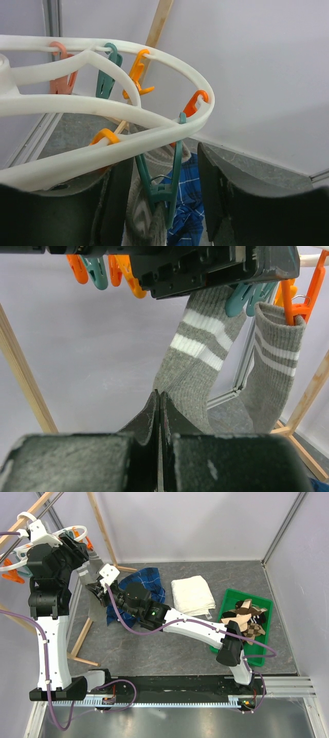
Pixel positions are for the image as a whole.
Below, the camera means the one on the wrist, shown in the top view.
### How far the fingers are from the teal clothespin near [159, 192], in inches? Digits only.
1.2

